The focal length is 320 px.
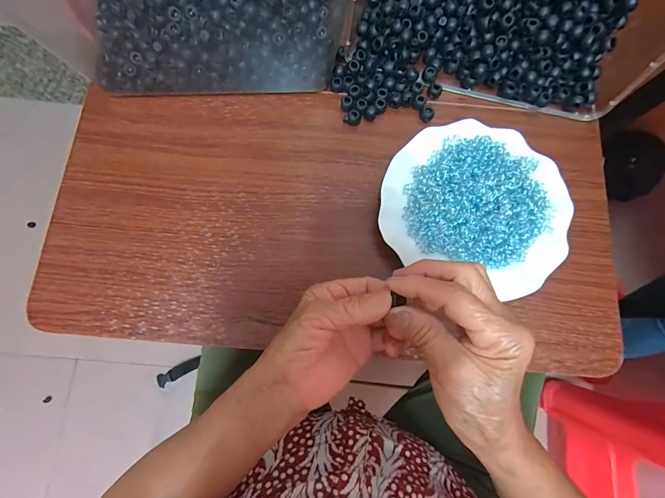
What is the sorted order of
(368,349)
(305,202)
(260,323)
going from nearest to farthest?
(368,349), (260,323), (305,202)

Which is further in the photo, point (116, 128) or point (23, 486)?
point (23, 486)

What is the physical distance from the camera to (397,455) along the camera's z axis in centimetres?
31.6

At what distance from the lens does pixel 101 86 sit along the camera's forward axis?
35.0 cm

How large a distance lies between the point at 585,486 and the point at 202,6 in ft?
3.312

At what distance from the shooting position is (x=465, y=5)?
347mm

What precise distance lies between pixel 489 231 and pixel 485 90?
184 millimetres

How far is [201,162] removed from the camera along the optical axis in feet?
1.158

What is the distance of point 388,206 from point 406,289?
123mm

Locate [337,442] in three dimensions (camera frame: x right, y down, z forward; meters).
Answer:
(0.005, 0.192, 0.316)

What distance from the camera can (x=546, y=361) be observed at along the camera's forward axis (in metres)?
0.318

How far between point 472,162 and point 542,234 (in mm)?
99

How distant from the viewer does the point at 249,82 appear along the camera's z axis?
34.5cm

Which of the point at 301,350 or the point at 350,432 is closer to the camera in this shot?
the point at 301,350

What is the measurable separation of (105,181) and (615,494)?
3.166 ft

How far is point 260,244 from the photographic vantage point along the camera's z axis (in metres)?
0.329

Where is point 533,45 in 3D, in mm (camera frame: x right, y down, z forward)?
(219, -222, 351)

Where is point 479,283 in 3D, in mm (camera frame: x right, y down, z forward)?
(99, 24, 216)

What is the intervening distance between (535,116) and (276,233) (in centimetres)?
32.8

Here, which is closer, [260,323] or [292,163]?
[260,323]

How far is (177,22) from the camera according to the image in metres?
0.327

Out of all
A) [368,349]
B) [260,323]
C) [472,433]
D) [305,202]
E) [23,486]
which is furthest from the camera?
[23,486]

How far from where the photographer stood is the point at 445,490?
30.8 cm
